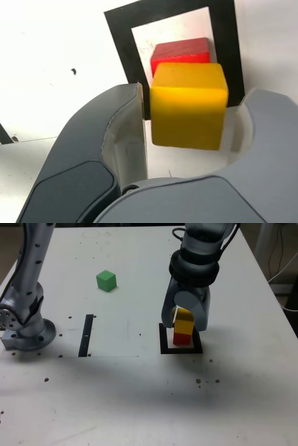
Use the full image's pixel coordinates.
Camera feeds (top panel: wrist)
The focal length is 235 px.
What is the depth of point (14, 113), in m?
0.264
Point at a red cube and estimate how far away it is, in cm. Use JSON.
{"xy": [180, 56], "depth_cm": 15.6}
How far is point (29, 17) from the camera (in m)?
0.204
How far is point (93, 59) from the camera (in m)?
0.212
